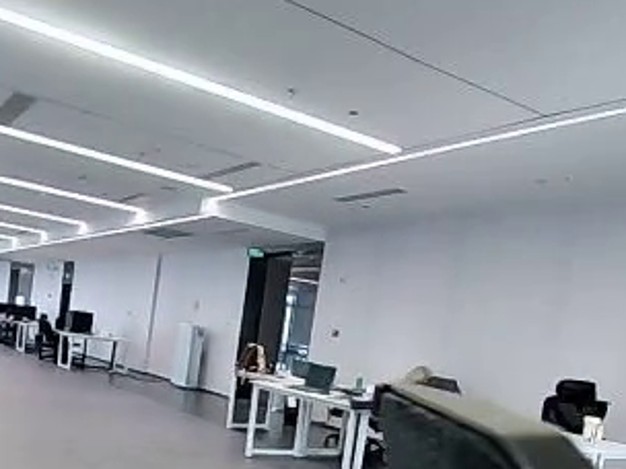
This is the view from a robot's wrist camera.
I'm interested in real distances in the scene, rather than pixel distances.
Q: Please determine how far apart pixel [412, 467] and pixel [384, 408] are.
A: ~0.5 in.
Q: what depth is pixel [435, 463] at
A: ~3.2 in.
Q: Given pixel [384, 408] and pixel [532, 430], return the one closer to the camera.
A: Pixel [532, 430].
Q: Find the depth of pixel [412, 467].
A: ~3.5 in.
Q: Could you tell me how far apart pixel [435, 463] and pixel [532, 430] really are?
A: ~0.5 in.
